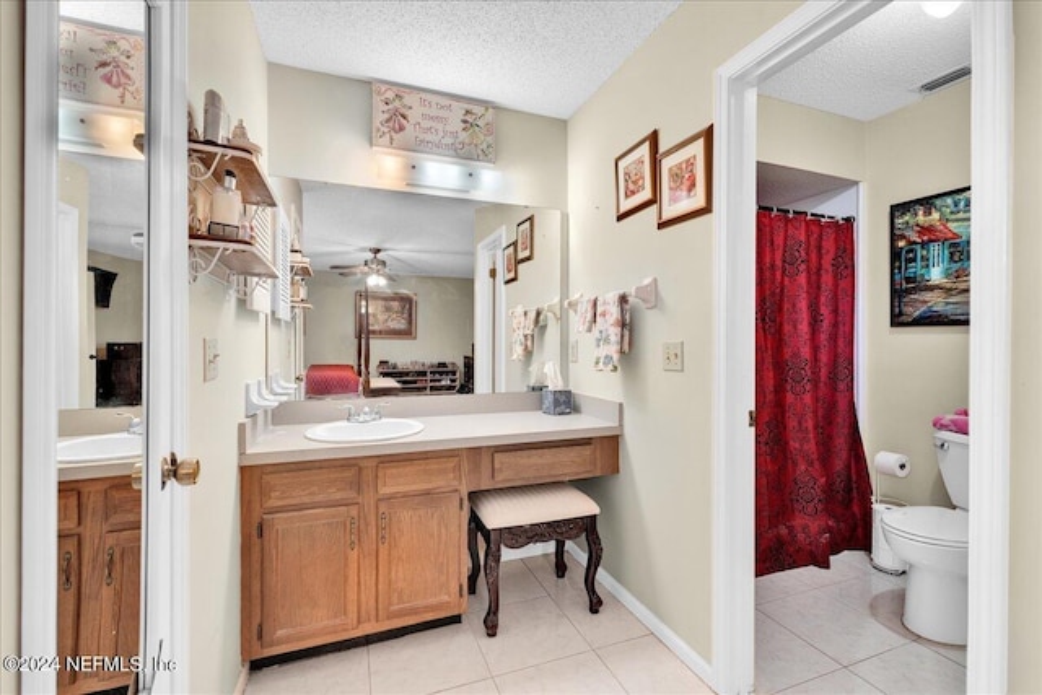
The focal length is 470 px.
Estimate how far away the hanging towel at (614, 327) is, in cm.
209.4
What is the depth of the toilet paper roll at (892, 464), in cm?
239.6
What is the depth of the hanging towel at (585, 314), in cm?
231.6
